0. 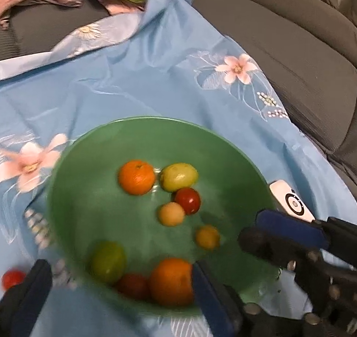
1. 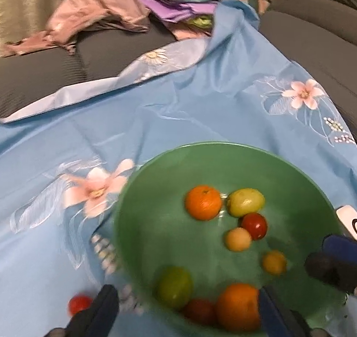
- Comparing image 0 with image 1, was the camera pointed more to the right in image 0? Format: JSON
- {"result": "yes"}
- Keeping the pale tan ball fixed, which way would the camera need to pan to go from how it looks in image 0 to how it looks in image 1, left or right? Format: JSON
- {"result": "left"}
